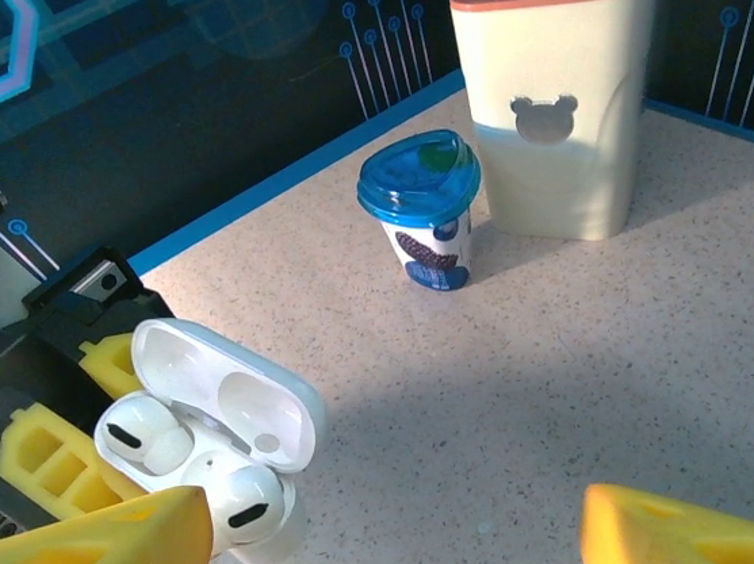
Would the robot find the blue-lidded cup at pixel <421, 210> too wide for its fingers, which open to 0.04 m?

yes

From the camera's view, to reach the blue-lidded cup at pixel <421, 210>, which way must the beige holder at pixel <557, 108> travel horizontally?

left

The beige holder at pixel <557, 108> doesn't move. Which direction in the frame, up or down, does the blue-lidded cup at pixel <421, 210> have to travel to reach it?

up

